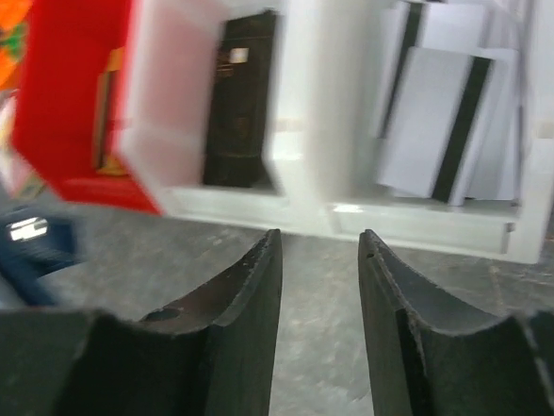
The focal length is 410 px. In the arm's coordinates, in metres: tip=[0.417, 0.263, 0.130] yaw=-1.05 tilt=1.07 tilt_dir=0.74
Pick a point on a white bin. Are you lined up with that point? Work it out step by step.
White bin: pixel (529, 238)
Where the gripper would land, going straight down: (393, 242)
Gap right in the picture ≈ 0.075 m
Gap up in the picture ≈ 0.000 m
Picture right, in the arm's axes = (cos(yaw), sin(yaw)) = (cos(-1.05), sin(-1.05)) = (0.498, -0.867)
Picture up, in the arm's axes = (-sin(yaw), cos(yaw)) = (0.867, 0.498)
Move = gap right × picture right + gap up × picture up = 0.075 × (0.498, -0.867) + 0.000 × (0.867, 0.498) = (0.037, -0.065) m
New position = tip + move = (0.417, 0.263) + (0.037, -0.065) = (0.454, 0.198) m
Distance to move = √(0.037² + (-0.065)²) = 0.075 m
Lined up (within 0.02 m)? 0.075 ≥ 0.02, so no
